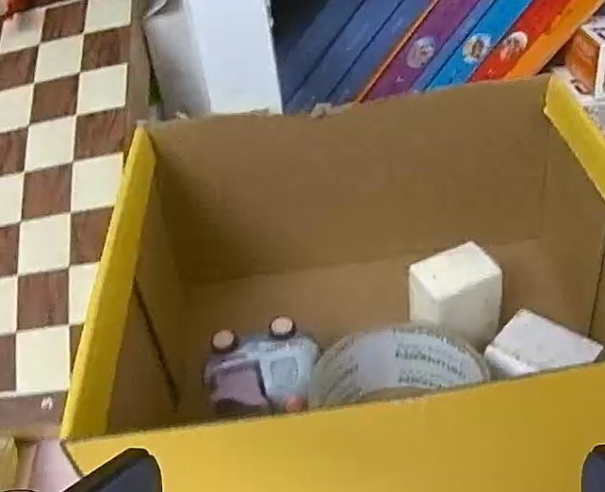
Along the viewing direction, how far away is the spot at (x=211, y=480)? 0.23 meters.
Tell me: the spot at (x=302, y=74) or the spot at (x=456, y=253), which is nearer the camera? The spot at (x=456, y=253).
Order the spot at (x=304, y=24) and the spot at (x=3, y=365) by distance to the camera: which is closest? The spot at (x=3, y=365).
